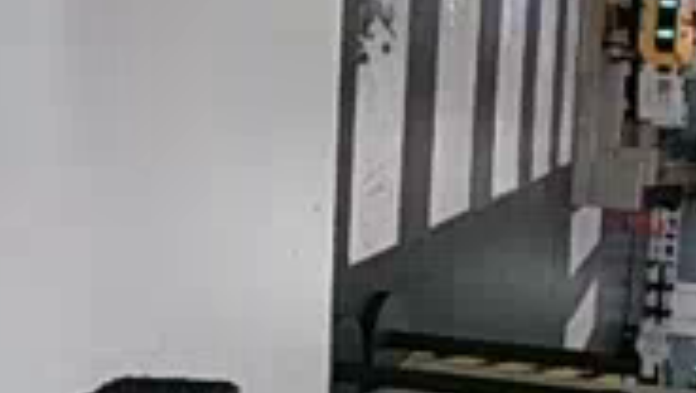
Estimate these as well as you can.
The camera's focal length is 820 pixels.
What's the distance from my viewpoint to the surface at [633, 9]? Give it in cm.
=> about 665.6 centimeters
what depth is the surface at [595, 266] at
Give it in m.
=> about 8.261 meters
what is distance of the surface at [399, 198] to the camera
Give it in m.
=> about 2.947 meters
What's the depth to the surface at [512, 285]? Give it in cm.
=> about 470.6 centimeters
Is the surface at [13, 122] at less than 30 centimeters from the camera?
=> no
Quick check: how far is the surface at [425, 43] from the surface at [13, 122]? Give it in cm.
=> about 273.1 centimeters
